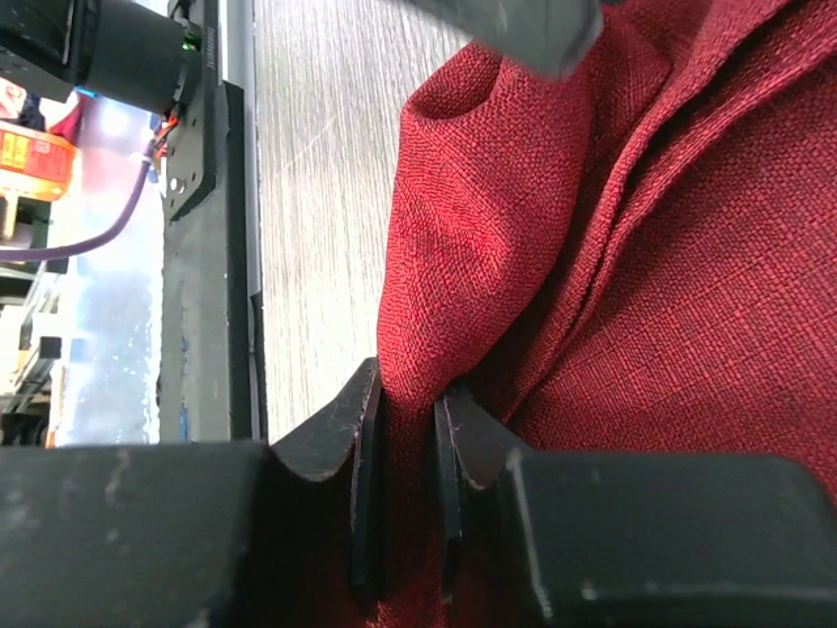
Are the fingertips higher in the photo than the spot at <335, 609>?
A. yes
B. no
A
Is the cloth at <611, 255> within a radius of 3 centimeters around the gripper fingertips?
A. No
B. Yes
A
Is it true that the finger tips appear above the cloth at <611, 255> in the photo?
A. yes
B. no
B
